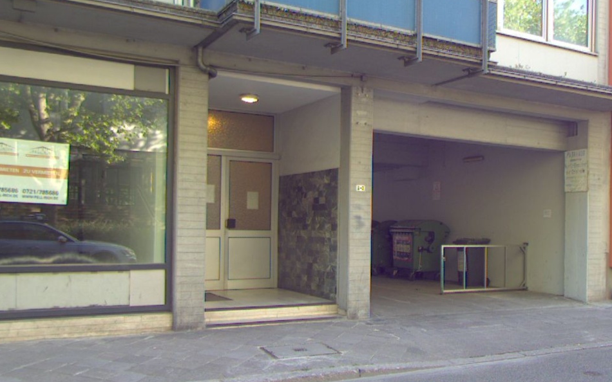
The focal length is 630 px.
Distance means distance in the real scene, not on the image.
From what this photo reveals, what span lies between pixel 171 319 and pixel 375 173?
443 inches

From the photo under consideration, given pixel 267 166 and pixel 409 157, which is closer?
pixel 267 166

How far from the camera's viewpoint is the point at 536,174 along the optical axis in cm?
1305

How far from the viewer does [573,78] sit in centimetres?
1038

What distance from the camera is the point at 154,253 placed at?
8813 millimetres

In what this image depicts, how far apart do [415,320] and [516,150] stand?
607 centimetres

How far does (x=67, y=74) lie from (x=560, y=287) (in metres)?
9.57

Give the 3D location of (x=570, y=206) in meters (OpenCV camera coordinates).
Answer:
(5.16, 0.28, 12.06)

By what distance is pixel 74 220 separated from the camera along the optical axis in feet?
56.2

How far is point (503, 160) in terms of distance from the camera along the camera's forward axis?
1397 centimetres

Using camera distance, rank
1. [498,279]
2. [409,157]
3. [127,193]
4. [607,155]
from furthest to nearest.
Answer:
[409,157] → [498,279] → [607,155] → [127,193]

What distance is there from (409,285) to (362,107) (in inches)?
180

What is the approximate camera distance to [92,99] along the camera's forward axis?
881 centimetres

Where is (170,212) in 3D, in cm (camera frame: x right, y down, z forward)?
(-173, 27, 828)

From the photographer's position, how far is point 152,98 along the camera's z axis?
8.61m

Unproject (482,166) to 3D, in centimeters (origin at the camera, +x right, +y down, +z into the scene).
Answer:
(411, -55, 1456)

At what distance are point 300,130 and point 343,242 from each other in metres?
2.31

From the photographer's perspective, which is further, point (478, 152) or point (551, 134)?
point (478, 152)

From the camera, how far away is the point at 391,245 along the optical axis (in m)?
15.9

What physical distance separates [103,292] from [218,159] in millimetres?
3784

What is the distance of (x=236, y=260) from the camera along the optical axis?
36.9ft

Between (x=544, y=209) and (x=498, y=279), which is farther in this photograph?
(x=498, y=279)

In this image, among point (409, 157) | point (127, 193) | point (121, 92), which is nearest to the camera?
point (121, 92)
